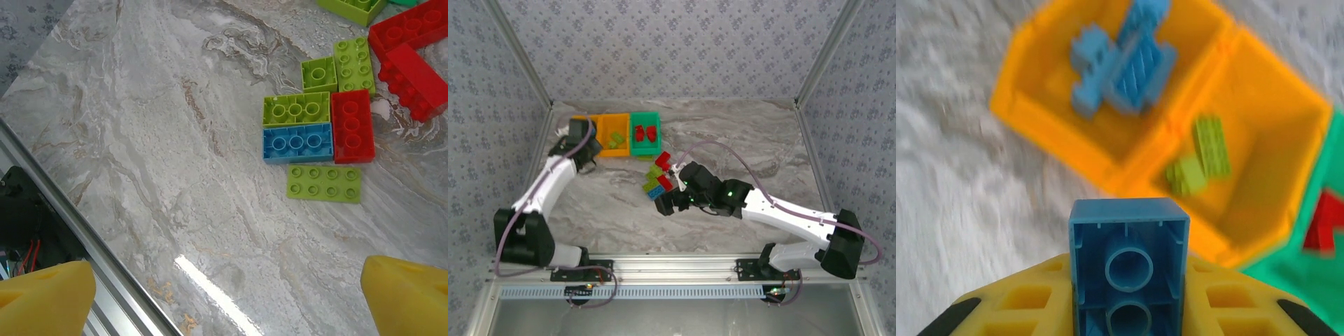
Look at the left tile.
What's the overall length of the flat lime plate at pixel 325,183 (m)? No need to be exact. 0.06 metres
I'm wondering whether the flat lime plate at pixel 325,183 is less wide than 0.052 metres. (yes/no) yes
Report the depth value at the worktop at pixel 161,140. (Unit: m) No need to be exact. 0.34 metres
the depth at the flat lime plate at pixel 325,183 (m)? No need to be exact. 0.25 metres
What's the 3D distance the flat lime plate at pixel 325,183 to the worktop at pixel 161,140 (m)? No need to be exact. 0.20 metres
